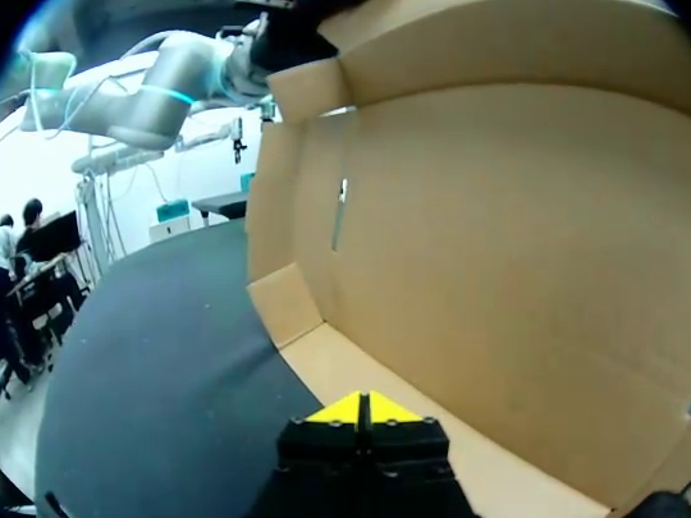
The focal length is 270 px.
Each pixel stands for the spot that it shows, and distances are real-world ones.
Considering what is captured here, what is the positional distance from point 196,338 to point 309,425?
0.14 metres

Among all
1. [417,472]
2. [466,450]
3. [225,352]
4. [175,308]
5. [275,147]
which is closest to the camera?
[417,472]

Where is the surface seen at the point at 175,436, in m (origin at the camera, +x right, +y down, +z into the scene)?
(-0.084, 0.081, 0.088)

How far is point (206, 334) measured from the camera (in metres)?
0.17

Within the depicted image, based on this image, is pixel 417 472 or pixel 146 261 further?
pixel 146 261

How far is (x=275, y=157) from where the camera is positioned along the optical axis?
0.18m

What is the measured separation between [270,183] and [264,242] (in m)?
0.04

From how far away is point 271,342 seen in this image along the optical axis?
0.537ft

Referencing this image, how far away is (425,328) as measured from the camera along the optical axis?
0.11 metres

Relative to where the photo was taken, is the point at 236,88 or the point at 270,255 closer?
the point at 270,255

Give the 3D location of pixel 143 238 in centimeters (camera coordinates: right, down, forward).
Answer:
(-206.0, -28.0, 217.4)

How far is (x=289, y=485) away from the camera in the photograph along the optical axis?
5.1 centimetres

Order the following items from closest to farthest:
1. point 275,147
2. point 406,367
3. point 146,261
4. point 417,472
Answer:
point 417,472 → point 406,367 → point 275,147 → point 146,261

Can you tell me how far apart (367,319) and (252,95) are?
31.8cm

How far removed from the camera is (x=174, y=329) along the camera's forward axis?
17.9cm

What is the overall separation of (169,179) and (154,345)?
2.78m

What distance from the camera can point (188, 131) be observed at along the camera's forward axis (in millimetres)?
1746

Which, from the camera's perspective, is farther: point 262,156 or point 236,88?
point 236,88

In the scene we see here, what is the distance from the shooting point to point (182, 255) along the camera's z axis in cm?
38.2

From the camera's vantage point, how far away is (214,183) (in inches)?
99.28

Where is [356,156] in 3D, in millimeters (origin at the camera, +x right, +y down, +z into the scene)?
(6, -58, 145)

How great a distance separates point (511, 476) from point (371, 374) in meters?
0.09

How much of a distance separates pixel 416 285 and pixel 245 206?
1178mm
